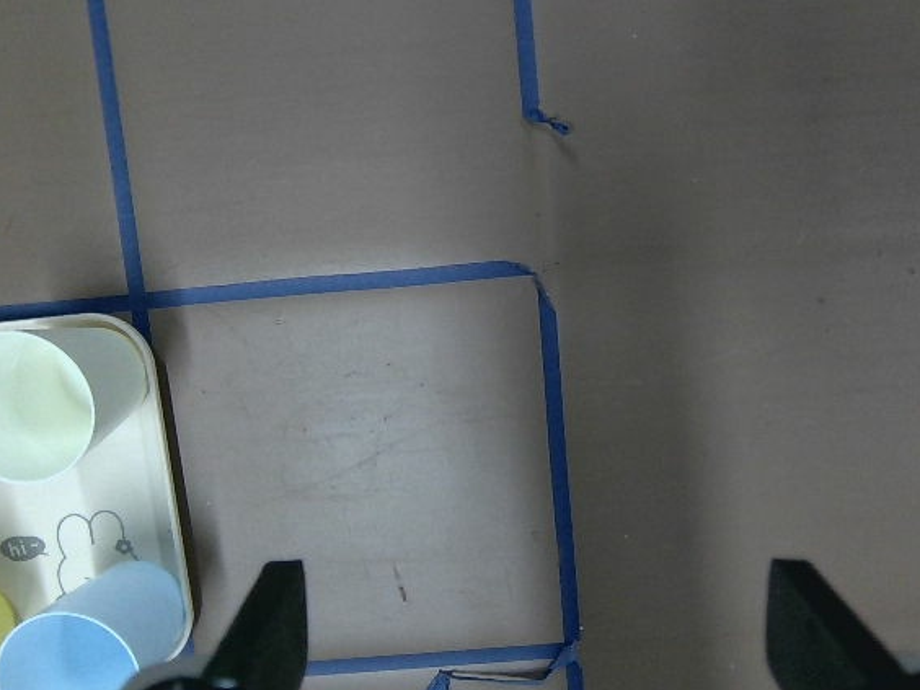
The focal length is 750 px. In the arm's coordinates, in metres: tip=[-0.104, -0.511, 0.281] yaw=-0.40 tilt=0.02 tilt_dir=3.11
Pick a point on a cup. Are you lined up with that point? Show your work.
Cup: at (44, 393)
Going straight down, the gripper lands at: (516, 346)
Offset right in the image ≈ -0.279 m
Offset up in the image ≈ -0.025 m
Image right, in the arm's axes = (cos(yaw), sin(yaw)) = (cos(-0.40), sin(-0.40)) = (0.921, -0.389)
Image up, in the arm's axes = (-sin(yaw), cos(yaw)) = (0.389, 0.921)
Move = offset right · image right + offset up · image up = -0.279 · (0.921, -0.389) + (-0.025) · (0.389, 0.921) = (-0.267, 0.086) m
New position = tip + move = (-0.104, -0.511) + (-0.267, 0.086) = (-0.371, -0.425) m
Length of the move = √((-0.267)² + 0.086²) = 0.281 m
Lined up (within 0.02 m)? 0.281 ≥ 0.02, so no
